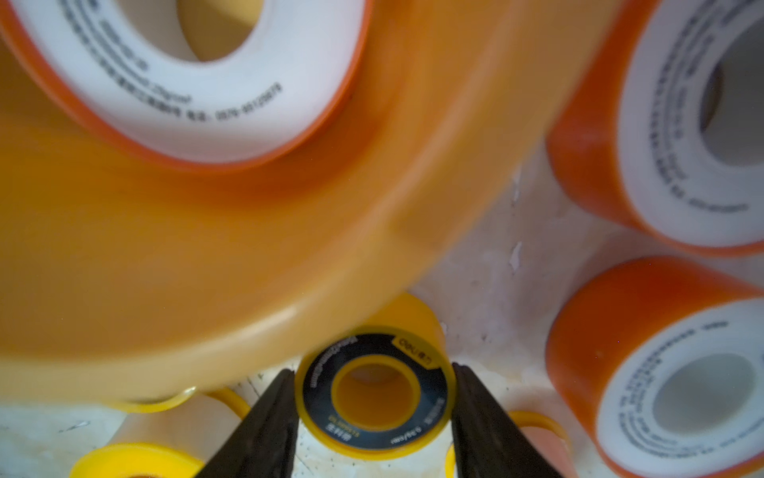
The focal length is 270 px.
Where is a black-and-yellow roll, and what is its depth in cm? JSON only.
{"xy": [388, 361], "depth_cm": 8.2}
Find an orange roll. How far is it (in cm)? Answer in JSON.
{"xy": [656, 342], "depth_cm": 7.8}
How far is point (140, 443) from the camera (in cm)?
8.8
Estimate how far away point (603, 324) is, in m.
0.086
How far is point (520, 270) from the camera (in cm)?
9.7
